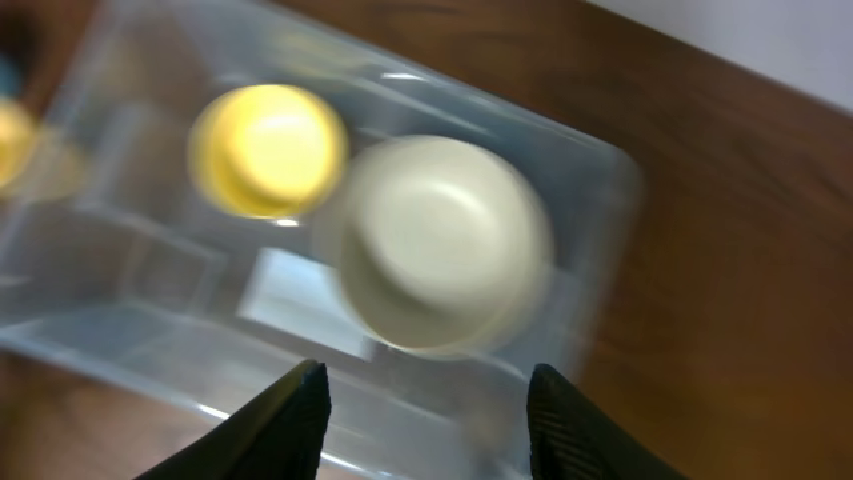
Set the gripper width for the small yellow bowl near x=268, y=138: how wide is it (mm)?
156 mm
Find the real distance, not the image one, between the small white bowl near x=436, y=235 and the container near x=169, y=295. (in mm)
263 mm
